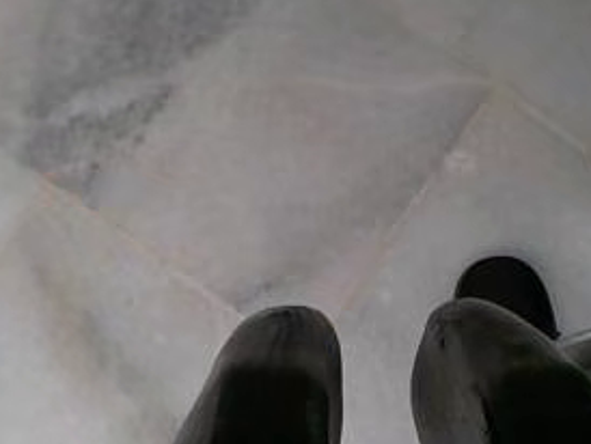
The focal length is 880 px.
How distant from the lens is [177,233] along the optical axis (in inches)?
27.36

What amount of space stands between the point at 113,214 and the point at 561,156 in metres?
0.349

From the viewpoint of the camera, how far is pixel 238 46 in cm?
69.4

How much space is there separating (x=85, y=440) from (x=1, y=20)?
353 mm

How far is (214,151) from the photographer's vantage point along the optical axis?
2.271ft

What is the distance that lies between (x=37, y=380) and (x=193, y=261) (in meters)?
0.165

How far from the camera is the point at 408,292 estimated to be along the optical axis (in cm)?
65.3

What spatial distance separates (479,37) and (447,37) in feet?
0.078

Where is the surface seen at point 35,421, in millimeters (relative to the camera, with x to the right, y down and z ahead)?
(-213, 164, 715)

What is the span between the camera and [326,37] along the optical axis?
2.229ft

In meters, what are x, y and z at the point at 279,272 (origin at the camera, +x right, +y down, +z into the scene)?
(-0.013, 0.040, 0.675)

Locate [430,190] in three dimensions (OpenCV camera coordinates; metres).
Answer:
(0.100, -0.023, 0.655)

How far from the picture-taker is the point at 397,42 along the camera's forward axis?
0.668 metres

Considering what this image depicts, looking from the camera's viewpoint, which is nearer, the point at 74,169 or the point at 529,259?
the point at 529,259

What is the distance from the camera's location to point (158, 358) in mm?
694

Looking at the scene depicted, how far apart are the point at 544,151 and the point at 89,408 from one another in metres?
0.407

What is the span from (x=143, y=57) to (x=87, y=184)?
111 millimetres

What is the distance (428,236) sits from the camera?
65.3 centimetres

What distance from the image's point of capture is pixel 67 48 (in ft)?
2.378
